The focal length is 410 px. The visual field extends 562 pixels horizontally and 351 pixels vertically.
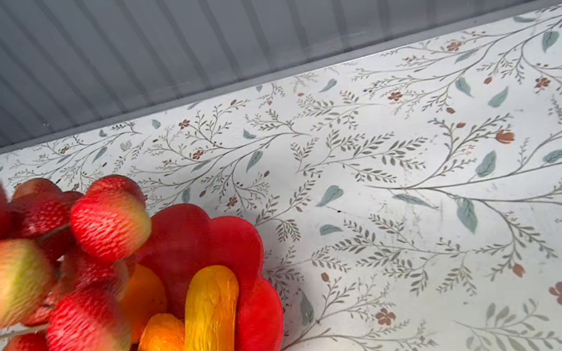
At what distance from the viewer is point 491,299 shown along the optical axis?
12.53 inches

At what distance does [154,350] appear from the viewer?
0.340 metres

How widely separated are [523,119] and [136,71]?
537 millimetres

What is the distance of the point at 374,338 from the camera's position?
331 mm

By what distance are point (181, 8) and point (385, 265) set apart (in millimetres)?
422

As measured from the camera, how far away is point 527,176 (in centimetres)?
36.8

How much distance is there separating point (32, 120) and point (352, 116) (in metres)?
0.612

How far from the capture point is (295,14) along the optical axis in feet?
1.853

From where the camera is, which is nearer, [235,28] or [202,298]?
[202,298]

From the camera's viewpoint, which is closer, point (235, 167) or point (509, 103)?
point (509, 103)

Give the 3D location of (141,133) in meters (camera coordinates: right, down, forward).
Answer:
(-0.215, -0.060, 0.629)

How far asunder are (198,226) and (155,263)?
0.210 ft

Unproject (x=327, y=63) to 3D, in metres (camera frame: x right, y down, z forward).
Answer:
(0.062, -0.142, 0.566)

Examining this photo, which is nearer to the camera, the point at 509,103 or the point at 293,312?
the point at 293,312

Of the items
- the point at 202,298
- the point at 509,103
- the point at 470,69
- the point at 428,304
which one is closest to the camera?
the point at 428,304

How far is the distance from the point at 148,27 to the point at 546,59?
0.500 metres

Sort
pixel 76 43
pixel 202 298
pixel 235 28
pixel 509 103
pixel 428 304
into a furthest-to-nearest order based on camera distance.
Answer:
pixel 76 43
pixel 235 28
pixel 509 103
pixel 202 298
pixel 428 304

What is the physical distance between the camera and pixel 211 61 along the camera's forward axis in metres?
0.632

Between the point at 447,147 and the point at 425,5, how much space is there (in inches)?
8.64

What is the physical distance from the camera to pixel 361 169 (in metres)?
0.437

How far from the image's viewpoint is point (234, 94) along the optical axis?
0.599 m

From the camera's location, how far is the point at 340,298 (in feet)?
1.184

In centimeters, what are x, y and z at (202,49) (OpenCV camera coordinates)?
(-11.8, -17.5, 61.8)
